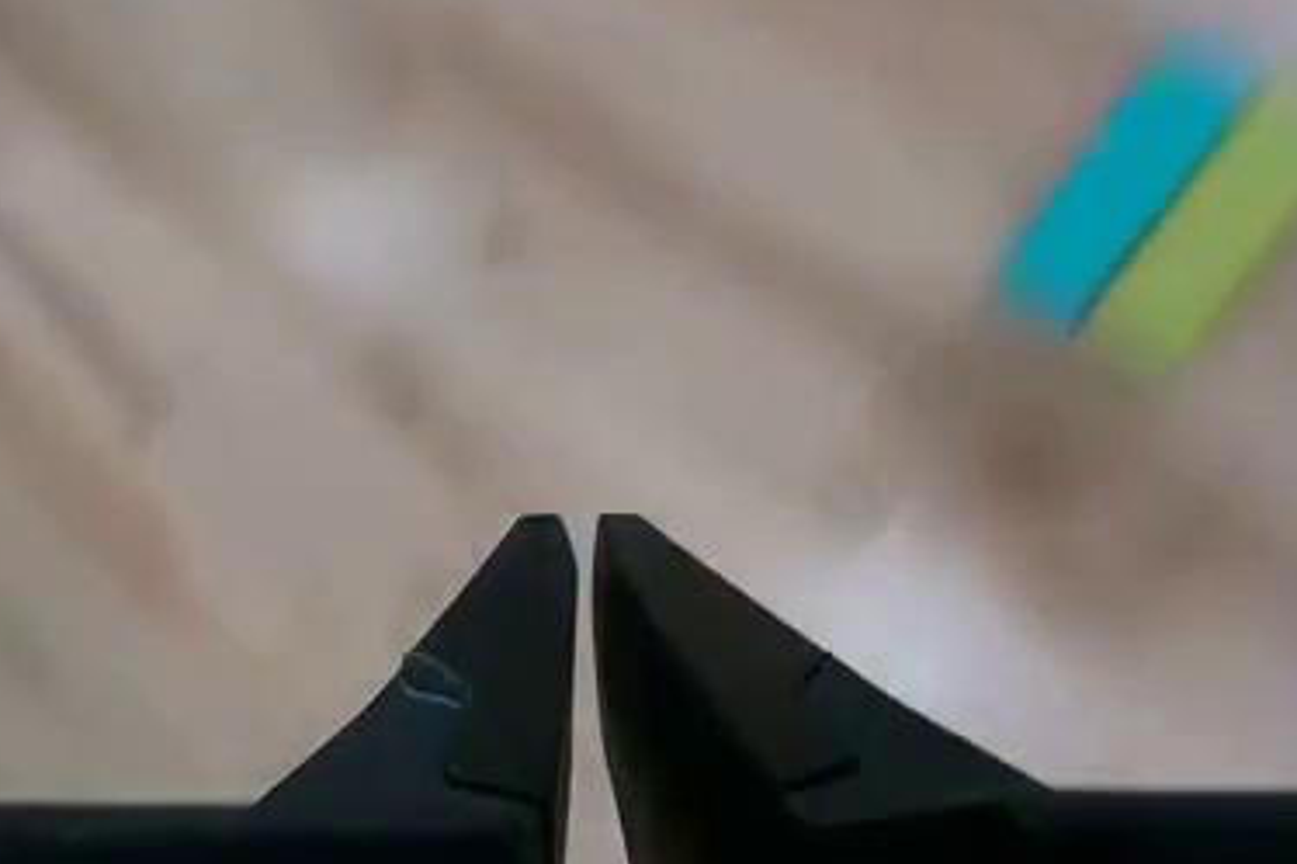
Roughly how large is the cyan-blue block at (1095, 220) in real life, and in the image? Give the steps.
True size ≈ 9.1 cm
Edges: (1023, 317), (1227, 45)
Size in pixels = sqrt((1227 - 1023)^2 + (317 - 45)^2) = 340 px
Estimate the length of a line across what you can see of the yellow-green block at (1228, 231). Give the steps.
True size ≈ 2.7 cm
Edges: (1184, 196), (1268, 263)
Size in pixels = sqrt((1268 - 1184)^2 + (263 - 196)^2) = 107 px
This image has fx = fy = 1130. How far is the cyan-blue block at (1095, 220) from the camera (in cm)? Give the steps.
Depth = focal length * true size / size in pixels = 1130 * 9.1 / 340 = 30.2 cm
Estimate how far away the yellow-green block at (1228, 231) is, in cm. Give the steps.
Depth = focal length * true size / size in pixels = 1130 * 2.7 / 107 = 28.5 cm
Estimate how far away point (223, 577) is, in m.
0.421
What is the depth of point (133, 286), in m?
0.461
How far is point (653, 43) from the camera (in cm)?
38.0
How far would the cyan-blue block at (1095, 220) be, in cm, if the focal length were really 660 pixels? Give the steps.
Depth = focal length * true size / size in pixels = 660 * 9.1 / 340 = 17.7 cm
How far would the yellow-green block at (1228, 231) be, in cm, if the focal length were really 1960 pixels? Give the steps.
Depth = focal length * true size / size in pixels = 1960 * 2.7 / 107 = 49.5 cm
